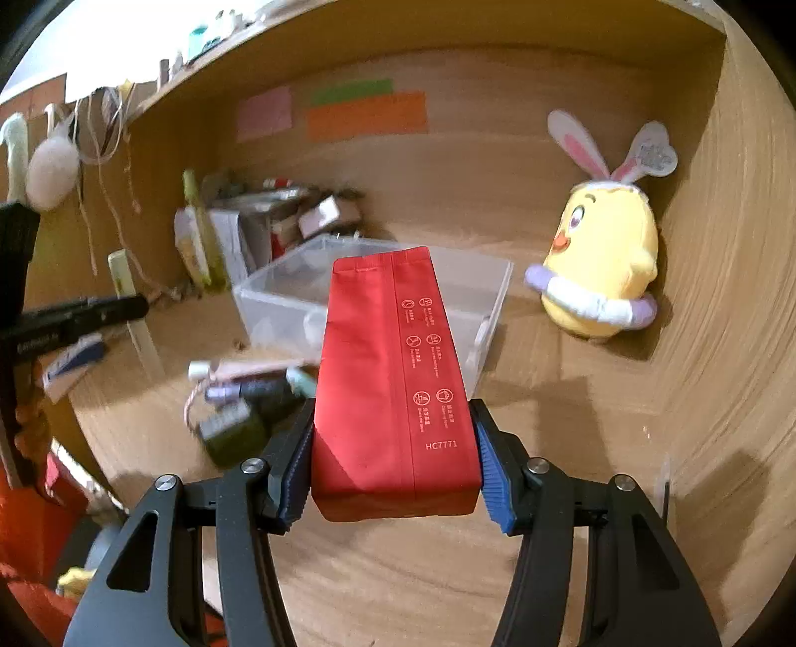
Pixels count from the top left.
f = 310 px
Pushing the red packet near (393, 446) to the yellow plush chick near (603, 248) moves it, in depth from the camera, farther
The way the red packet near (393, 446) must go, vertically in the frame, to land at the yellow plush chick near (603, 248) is up.
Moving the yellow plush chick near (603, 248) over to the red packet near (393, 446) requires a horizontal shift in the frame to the left.
